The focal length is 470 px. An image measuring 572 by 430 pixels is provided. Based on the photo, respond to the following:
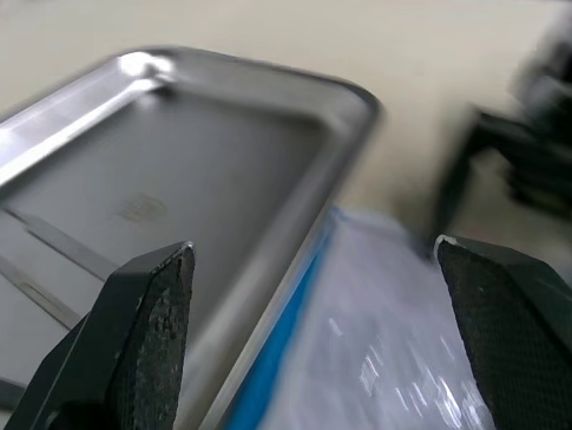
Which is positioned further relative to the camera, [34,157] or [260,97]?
[260,97]

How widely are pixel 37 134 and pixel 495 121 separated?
27.7cm

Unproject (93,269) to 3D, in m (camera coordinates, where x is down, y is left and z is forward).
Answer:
(0.027, 0.094, 0.225)

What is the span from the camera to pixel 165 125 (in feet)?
1.058

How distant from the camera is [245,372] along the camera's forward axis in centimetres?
17.6

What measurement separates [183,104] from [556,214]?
0.838 ft

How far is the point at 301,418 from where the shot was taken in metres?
0.159

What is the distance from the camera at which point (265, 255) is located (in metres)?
0.234

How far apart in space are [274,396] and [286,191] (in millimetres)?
128

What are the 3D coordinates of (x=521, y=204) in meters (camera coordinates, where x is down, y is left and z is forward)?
(-0.006, -0.132, 0.261)

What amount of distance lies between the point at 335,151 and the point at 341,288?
118 millimetres

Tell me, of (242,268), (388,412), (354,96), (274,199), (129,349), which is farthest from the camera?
(354,96)

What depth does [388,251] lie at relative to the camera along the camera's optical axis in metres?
0.227

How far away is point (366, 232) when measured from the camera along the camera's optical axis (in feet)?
0.784

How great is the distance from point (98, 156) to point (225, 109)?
0.099 meters

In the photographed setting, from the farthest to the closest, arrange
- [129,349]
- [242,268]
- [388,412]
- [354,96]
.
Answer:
[354,96] → [242,268] → [388,412] → [129,349]

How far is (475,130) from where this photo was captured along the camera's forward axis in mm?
221

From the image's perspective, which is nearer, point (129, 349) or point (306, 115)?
point (129, 349)

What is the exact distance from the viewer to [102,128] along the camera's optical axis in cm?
31.7

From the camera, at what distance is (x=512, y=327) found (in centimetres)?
7.4

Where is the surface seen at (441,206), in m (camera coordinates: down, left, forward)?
(-0.005, -0.077, 0.232)

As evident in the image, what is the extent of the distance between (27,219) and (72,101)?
10.9 cm

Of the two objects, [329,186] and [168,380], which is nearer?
[168,380]
